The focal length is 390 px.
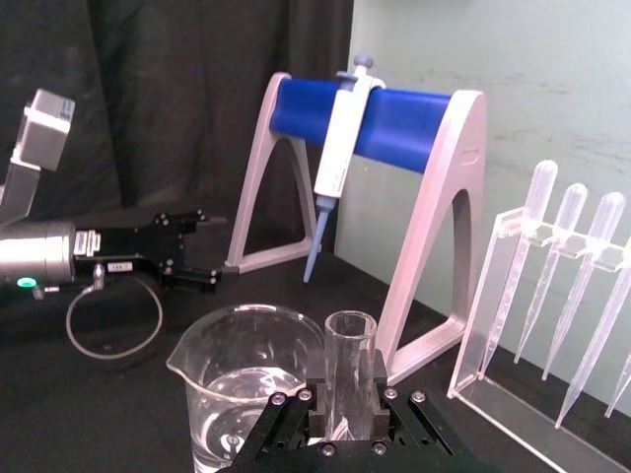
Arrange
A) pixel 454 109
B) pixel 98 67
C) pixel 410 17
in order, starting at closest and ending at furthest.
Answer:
pixel 454 109
pixel 98 67
pixel 410 17

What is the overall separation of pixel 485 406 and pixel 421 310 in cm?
16.4

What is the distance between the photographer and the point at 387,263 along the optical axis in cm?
98.0

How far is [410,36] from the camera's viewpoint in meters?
0.781

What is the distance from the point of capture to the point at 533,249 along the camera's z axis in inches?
27.05

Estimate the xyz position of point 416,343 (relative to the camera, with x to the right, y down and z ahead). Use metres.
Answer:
(0.113, 0.118, 0.430)

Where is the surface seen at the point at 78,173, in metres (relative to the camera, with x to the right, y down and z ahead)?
(-0.438, -0.117, 0.713)

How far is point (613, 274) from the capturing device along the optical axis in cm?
61.1

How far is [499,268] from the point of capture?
32.5cm

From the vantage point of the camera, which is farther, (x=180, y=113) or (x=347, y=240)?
(x=347, y=240)

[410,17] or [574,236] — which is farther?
[410,17]

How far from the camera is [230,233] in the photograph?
2.320ft

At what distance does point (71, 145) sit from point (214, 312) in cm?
59.0

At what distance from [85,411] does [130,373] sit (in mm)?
50

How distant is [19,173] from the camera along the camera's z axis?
0.281 m

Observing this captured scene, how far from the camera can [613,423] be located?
1.181ft

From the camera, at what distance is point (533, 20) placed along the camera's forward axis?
2.017 feet

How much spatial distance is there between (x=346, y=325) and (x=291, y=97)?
1.324 ft

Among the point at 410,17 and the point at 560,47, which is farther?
the point at 410,17

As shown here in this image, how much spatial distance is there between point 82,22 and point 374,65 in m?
0.561

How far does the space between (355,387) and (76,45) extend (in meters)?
0.737

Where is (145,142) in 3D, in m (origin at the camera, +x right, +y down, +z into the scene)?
(-0.337, -0.189, 0.768)

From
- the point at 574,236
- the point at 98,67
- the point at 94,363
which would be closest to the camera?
the point at 574,236
